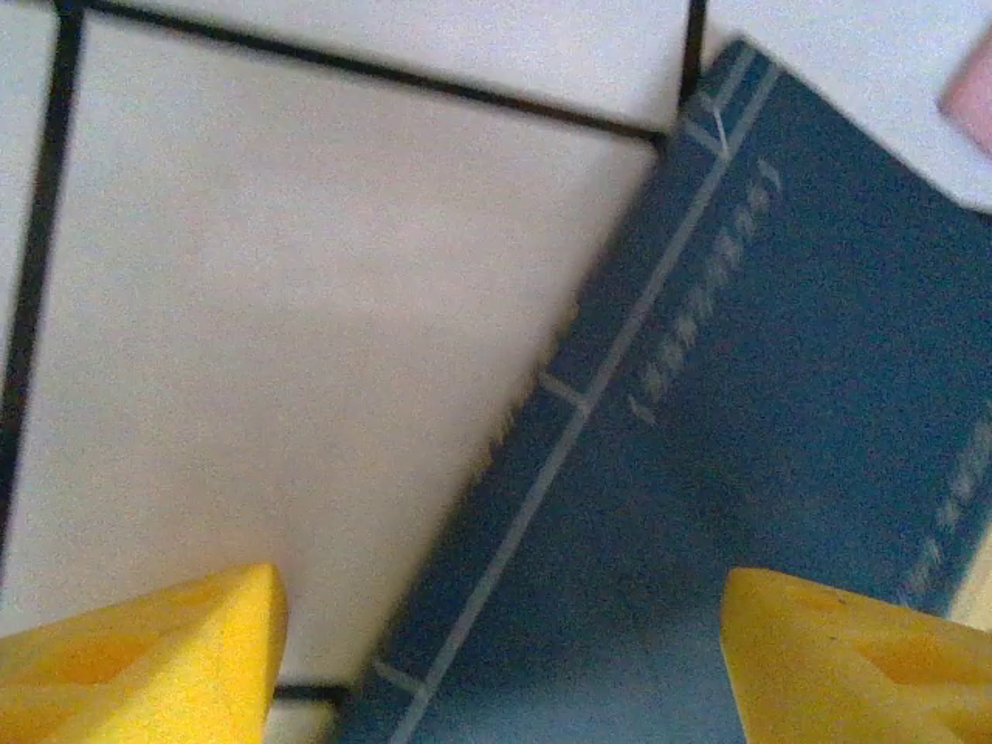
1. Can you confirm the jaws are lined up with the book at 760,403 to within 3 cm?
No
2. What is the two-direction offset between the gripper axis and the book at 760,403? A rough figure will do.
Right 4 cm, up 2 cm
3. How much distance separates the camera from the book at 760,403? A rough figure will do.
11 cm
